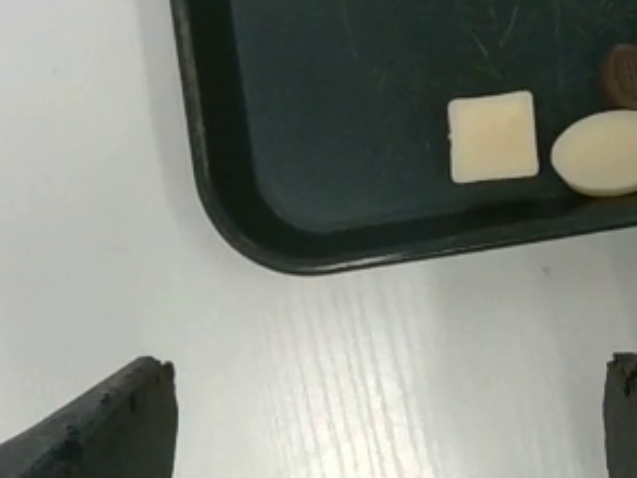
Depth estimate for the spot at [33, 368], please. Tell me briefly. 34.4 cm or so.
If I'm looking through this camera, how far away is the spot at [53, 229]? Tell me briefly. Depth: 34.6 cm.
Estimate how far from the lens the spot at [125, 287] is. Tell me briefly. It's 33.9 cm away.
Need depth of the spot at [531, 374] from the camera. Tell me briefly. That's 30.7 cm.
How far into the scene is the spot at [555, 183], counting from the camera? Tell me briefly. 30.6 cm from the camera.
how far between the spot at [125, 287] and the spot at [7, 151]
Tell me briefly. Approximately 6.7 cm.
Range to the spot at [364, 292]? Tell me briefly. 32.0 cm or so.
